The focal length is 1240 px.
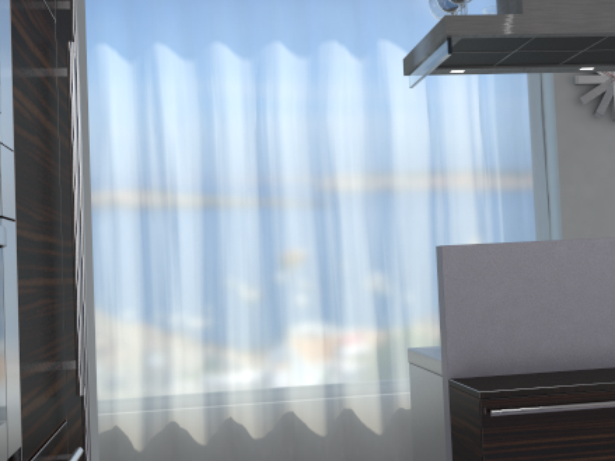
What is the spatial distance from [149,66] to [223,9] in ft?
1.75

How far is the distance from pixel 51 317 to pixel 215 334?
163 inches

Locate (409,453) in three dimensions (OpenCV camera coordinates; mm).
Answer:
(586, 1270, 7126)

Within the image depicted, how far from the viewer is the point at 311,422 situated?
704cm

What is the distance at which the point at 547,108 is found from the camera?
734cm

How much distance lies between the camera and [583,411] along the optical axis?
3.71 meters

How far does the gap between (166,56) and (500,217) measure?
7.00 ft

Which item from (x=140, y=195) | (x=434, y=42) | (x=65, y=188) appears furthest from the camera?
(x=140, y=195)

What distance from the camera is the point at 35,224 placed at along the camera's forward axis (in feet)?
8.83

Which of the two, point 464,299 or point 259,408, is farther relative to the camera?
point 259,408

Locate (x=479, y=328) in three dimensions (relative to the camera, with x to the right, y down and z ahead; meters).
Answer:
(0.58, 0.33, 4.17)

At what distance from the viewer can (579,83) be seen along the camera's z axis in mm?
7127

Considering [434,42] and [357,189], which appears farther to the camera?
[357,189]

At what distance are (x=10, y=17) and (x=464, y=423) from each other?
2.10 m

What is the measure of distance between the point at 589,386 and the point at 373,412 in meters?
3.41

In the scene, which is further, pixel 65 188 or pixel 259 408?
pixel 259 408

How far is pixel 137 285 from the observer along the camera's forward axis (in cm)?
696

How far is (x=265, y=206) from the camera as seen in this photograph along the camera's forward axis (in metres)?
7.07

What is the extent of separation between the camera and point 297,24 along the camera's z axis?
7.10 m

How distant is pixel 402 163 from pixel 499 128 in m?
0.62

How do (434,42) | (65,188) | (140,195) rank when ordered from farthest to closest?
(140,195) > (434,42) > (65,188)

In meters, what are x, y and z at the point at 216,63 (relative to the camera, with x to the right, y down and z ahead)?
(-0.51, -0.95, 7.11)

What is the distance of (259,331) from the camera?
703 centimetres
